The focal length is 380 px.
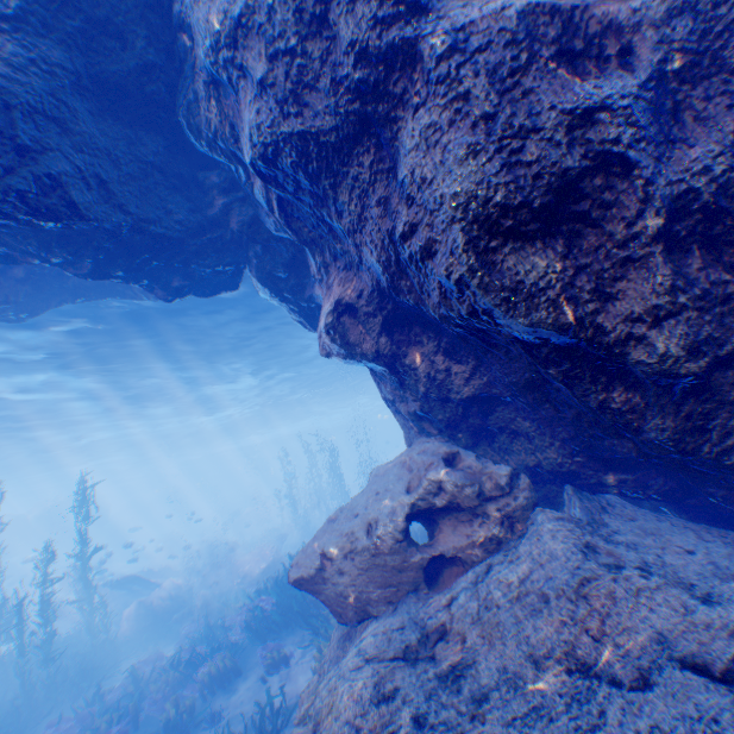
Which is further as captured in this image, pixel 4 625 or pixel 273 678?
pixel 4 625

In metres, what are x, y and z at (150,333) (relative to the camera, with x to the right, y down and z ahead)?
(-9.18, -1.40, 16.03)

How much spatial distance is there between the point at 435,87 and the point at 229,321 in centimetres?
1521

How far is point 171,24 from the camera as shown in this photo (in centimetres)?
507

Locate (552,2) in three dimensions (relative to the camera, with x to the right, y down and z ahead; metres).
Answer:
(1.64, -3.21, 3.40)

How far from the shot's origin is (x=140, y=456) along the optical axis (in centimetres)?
4892

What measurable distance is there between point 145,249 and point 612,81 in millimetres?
6799

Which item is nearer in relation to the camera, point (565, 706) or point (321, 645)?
point (565, 706)

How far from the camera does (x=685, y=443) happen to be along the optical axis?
11.6 ft

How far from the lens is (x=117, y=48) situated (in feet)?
16.3

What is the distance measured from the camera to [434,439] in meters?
6.51

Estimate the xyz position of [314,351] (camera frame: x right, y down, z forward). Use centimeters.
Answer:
(-346, -100, 2506)

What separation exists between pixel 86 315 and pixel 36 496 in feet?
222

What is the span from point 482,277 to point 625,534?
13.1ft

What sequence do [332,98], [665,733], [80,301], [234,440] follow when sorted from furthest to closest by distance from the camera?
1. [234,440]
2. [80,301]
3. [332,98]
4. [665,733]

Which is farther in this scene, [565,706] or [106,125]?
[106,125]

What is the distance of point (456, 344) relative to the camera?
517cm

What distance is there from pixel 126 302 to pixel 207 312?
2993 millimetres

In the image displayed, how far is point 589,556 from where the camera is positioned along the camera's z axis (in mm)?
4362

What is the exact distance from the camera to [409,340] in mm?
5643

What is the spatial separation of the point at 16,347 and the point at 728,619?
19760mm

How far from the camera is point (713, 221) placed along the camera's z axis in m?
3.10

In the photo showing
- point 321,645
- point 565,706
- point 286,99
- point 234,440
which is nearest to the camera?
point 565,706
